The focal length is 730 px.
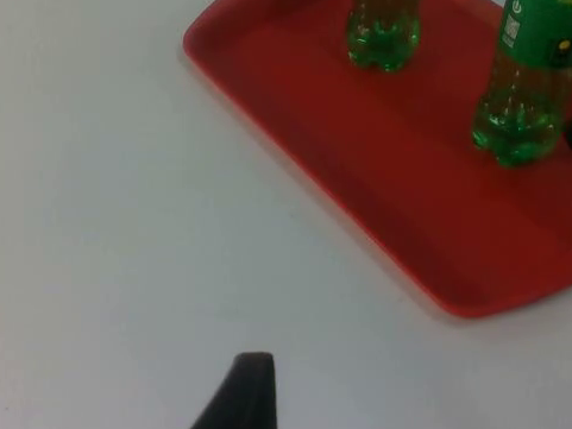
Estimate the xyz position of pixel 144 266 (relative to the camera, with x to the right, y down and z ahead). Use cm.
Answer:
(-9.2, 3.4, 47.7)

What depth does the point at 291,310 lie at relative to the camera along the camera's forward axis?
1.497 ft

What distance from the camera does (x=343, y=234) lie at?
1.623 ft

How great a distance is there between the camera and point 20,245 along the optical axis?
488 mm

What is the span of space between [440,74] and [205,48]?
0.20 m

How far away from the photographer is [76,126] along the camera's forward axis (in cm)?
56.1

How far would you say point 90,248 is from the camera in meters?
0.49

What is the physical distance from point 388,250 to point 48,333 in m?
0.22

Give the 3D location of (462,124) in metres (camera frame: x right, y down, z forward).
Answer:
(0.137, -0.070, 0.565)

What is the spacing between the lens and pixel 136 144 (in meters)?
0.55

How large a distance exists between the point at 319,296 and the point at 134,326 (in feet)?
0.38

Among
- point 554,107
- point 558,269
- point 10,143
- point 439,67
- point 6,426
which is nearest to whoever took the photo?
point 6,426

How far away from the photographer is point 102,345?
440 millimetres

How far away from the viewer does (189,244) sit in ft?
1.60

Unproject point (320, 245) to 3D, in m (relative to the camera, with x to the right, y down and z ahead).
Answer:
(0.023, 0.021, 0.489)

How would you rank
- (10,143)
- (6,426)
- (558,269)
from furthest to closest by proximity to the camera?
(10,143) → (558,269) → (6,426)

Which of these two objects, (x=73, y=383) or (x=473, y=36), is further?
(x=473, y=36)

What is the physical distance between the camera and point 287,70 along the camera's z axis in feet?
1.98

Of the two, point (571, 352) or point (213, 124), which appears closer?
point (571, 352)

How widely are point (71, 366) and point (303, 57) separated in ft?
1.05

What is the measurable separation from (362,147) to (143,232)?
174 mm

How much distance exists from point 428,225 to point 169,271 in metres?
0.18

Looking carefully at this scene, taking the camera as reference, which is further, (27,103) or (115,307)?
(27,103)
